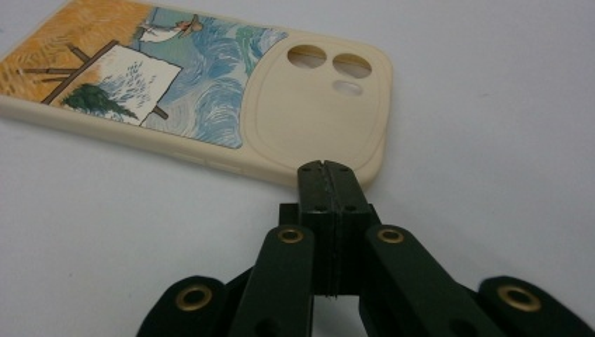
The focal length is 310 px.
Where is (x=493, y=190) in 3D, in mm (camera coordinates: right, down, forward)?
(80, 9, 123)

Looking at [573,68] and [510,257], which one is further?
[573,68]

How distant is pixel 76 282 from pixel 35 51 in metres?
0.113

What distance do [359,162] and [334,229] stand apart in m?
0.035

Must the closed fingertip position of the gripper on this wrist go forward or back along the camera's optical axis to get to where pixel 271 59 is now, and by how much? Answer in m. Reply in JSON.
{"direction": "forward", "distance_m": 0.028}

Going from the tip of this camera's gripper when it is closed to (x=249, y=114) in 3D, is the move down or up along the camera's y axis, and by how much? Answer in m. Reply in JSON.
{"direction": "up", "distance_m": 0.029}

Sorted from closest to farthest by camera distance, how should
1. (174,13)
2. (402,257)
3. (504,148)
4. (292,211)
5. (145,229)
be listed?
(402,257)
(292,211)
(145,229)
(504,148)
(174,13)

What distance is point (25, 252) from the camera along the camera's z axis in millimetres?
102

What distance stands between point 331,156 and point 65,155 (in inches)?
4.22

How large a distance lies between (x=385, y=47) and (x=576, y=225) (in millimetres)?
118

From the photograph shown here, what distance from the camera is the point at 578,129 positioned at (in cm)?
14.2

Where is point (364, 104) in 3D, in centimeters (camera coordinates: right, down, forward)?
(2.8, -2.7, 12.5)

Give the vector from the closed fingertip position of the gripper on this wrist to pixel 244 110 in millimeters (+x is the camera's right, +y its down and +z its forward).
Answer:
(-29, -31, 5)

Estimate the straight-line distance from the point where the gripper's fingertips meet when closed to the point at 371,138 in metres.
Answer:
0.027

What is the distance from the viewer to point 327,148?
10.8 cm

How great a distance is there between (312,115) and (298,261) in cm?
6.9

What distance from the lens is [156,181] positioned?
0.118 meters

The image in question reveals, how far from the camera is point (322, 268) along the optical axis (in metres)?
0.077

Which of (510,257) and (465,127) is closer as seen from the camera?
(510,257)

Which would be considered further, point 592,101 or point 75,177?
point 592,101

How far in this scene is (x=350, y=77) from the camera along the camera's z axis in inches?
5.37

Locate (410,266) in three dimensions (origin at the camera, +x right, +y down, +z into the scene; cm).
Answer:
(2.3, 1.9, 6.1)

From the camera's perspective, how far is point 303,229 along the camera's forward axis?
0.235 ft

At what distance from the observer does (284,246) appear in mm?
67

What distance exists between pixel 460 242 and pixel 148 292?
11.0 cm

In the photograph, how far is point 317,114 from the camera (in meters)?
0.120

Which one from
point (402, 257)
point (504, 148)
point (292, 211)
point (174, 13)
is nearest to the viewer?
point (402, 257)
